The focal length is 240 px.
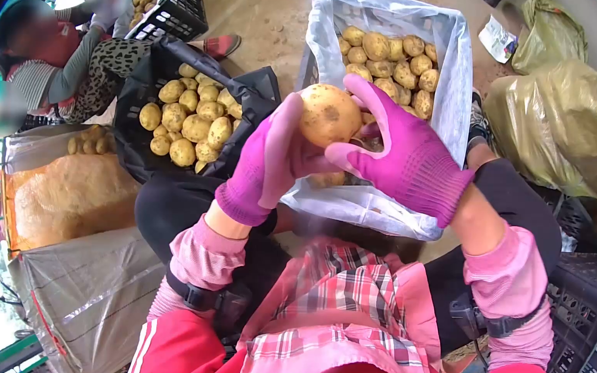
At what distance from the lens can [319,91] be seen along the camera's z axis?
211 mm

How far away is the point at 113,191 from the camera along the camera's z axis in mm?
527

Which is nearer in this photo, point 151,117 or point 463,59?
point 463,59

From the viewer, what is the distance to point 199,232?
25.4 cm

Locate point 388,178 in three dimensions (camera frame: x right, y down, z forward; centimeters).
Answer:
(7.4, -0.7, 18.5)

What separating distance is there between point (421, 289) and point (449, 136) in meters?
0.28

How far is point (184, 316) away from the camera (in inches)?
9.54

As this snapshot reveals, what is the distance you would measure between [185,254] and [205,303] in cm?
7.4

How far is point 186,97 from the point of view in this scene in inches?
26.53

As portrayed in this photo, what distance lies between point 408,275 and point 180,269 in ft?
1.21

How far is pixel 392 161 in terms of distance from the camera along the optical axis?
184 millimetres

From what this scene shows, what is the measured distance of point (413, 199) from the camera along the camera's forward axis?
17.9 cm

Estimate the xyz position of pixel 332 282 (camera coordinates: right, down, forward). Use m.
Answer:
(0.061, 0.173, 0.405)

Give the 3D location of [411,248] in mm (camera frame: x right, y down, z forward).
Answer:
(346, 185, 650)

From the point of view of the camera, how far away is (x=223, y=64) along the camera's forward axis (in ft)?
2.61

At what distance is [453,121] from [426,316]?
349mm

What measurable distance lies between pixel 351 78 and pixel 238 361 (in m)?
0.31

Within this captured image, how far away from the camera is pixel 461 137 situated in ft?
1.15

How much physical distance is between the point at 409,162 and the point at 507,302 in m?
0.17
